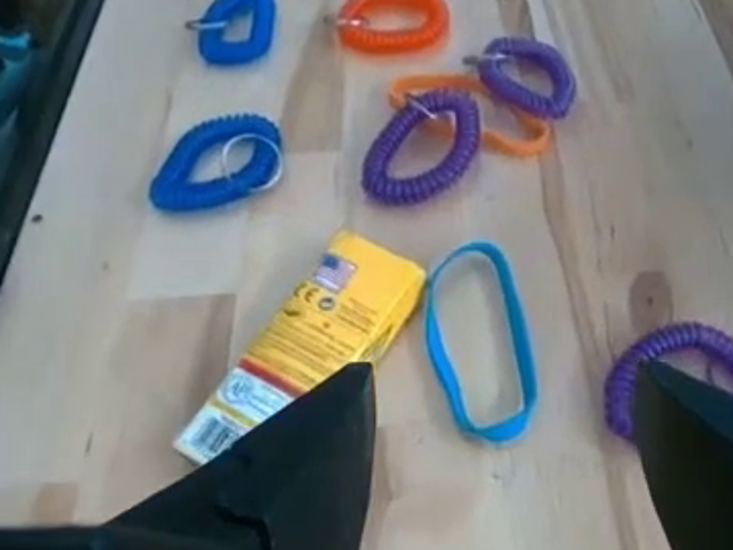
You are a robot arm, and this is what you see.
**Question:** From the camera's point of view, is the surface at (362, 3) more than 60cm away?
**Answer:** No

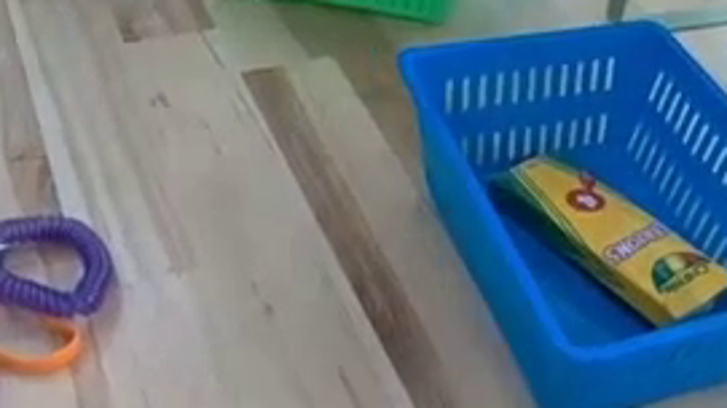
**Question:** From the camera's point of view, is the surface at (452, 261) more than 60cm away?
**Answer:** No

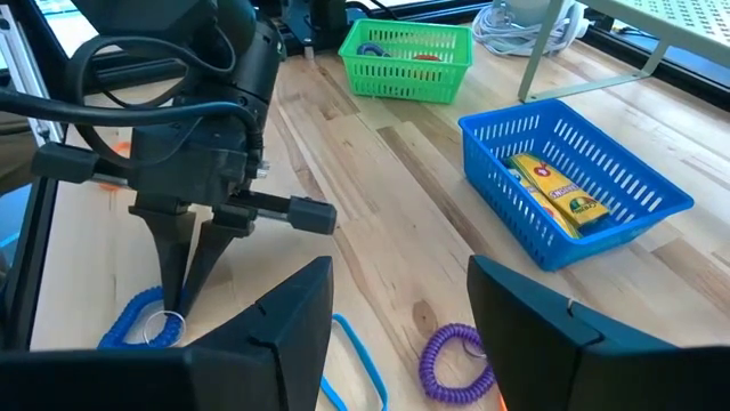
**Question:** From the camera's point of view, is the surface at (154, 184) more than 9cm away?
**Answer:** Yes

